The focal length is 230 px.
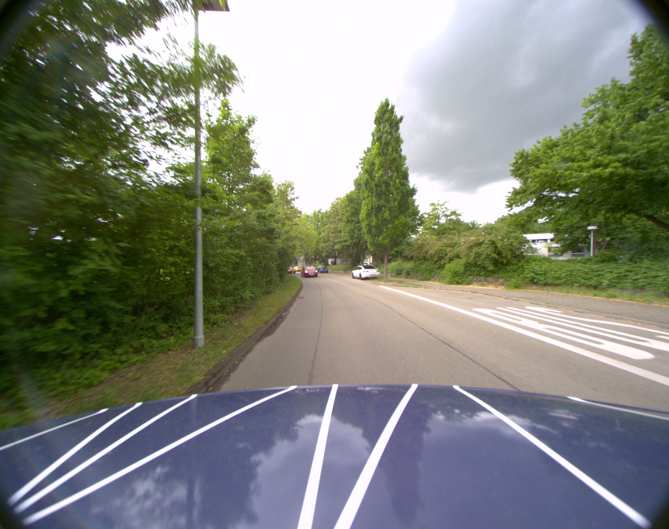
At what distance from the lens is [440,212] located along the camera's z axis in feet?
183

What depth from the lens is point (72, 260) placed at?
270 centimetres

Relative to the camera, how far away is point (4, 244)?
1816 millimetres

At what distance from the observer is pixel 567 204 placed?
11.9m

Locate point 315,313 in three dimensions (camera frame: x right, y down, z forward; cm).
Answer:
(-76, 169, 859)

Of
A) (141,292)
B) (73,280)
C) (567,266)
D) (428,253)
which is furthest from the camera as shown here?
(428,253)

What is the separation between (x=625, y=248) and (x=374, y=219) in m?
12.0

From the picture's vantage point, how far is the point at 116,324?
138 inches

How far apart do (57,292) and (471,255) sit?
16.2m

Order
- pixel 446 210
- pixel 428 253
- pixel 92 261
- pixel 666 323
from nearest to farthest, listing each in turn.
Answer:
pixel 92 261, pixel 666 323, pixel 428 253, pixel 446 210

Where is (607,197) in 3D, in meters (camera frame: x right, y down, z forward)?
(11.60, -2.95, 10.04)

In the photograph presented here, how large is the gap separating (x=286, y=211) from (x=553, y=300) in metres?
13.4

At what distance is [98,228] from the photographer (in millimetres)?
2619

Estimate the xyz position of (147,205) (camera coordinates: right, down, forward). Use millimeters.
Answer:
(-2190, -709, 2733)

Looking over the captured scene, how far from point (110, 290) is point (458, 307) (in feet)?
30.5

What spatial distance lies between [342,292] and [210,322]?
952 centimetres

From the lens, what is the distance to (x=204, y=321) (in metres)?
5.41

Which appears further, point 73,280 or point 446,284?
point 446,284

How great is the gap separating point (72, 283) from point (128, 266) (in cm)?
71

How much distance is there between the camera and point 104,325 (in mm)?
3185

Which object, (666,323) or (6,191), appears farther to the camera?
(666,323)

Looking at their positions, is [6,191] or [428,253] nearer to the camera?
[6,191]

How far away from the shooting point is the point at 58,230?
2074mm
